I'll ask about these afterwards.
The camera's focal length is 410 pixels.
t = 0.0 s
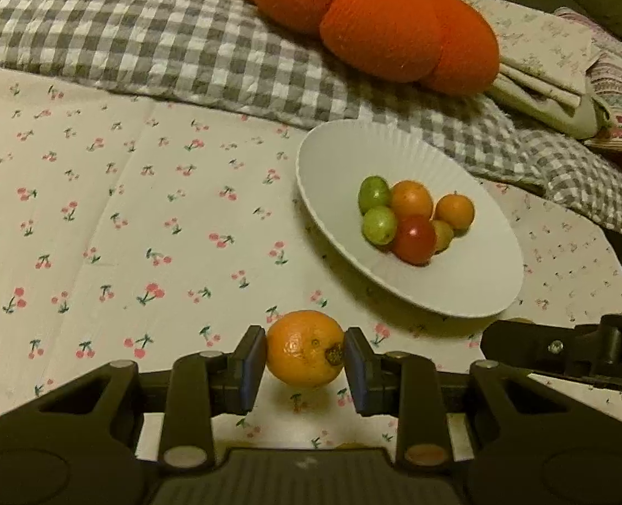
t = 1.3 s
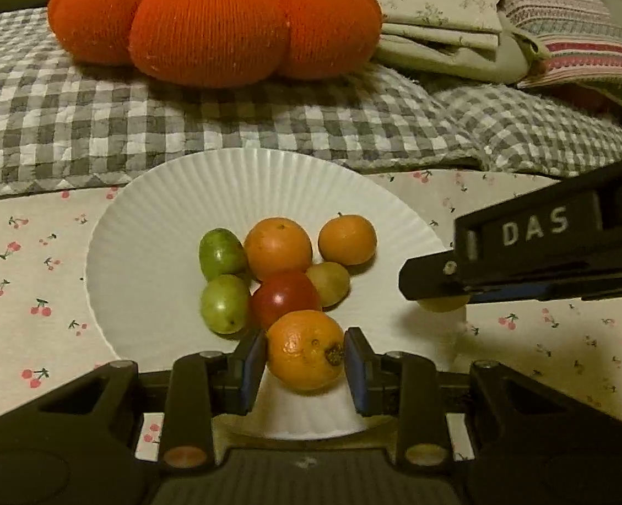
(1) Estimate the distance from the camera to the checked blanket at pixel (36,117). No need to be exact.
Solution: approx. 27 cm
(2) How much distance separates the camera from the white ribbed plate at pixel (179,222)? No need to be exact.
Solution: approx. 25 cm
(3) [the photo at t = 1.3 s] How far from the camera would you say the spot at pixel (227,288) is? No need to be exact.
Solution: approx. 20 cm
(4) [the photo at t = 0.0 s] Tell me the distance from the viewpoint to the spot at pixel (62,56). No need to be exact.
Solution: approx. 32 cm
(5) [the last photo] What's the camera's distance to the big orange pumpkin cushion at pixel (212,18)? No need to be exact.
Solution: approx. 27 cm
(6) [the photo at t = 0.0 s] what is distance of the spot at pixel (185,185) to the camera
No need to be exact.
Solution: approx. 30 cm
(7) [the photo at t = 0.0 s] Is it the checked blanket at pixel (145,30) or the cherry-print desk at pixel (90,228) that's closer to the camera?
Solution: the cherry-print desk
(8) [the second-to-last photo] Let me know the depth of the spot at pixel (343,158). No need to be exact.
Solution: approx. 34 cm
